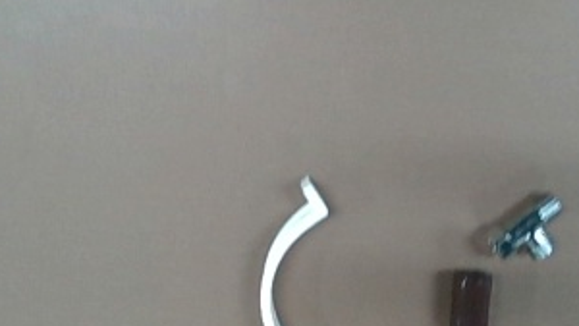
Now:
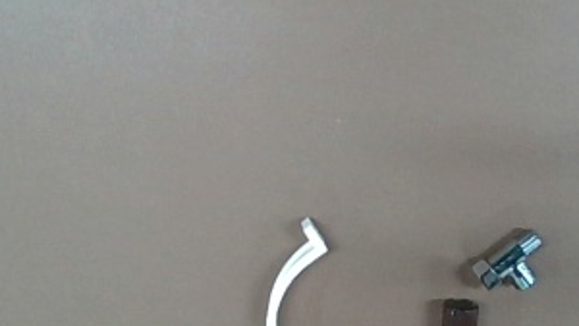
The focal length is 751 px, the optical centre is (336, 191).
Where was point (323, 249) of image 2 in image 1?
[323, 212]
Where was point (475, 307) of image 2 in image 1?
[488, 278]
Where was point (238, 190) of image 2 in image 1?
[232, 147]
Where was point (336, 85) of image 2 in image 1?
[340, 33]
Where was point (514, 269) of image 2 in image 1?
[530, 237]
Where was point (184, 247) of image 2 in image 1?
[172, 210]
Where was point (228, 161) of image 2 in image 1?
[221, 115]
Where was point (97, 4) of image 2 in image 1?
out of view
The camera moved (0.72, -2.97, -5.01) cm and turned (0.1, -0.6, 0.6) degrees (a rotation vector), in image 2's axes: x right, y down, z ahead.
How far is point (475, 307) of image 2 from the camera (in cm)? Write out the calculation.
Match in image 1: (488, 278)
Lens distortion: small
With the camera's turn undone = (488, 278) rotated by (-0.1, 0.6, -0.6) degrees = (497, 278)
Parallax in y = 278 − 307 = -29 px
Pixels from centre = 278 − 191 = 87 px
Depth = (focal length × move down − pixels from centre × move ahead) ÷ parallax = (751 × (-2.97) − 87 × (-5.01)) ÷ (-29) = (-2230.47 − (-435.87)) ÷ (-29) = -1794.6 ÷ (-29) = 61.9 cm
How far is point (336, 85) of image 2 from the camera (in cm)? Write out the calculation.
Match in image 1: (340, 33)
Lens distortion: small
With the camera's turn undone = (340, 33) rotated by (-0.1, 0.6, -0.6) degrees = (346, 34)
Parallax in y = 34 − 85 = -51 px
Pixels from centre = 34 − 191 = -157 px
Depth = (focal length × move down − pixels from centre × move ahead) ÷ parallax = (751 × (-2.97) − (-157) × (-5.01)) ÷ (-51) = (-2230.47 − 786.57) ÷ (-51) = -3017.04 ÷ (-51) = 59.2 cm
